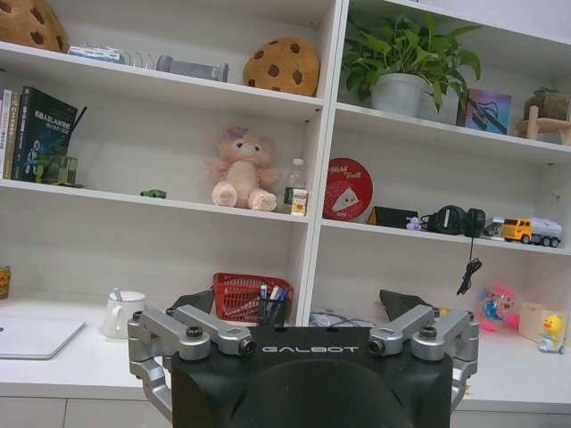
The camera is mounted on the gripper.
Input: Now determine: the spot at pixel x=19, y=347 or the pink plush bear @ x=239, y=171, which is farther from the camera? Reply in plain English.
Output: The pink plush bear @ x=239, y=171, I'd say.
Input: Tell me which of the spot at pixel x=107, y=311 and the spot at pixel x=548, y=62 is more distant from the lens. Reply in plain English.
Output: The spot at pixel x=548, y=62, by depth.
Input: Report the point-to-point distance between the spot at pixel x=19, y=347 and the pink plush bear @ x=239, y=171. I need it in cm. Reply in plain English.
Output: Estimated: 70 centimetres.
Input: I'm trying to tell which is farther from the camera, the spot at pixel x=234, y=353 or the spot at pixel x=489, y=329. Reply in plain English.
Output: The spot at pixel x=489, y=329 is the more distant one.
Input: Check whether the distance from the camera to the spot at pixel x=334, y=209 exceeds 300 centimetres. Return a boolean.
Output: false
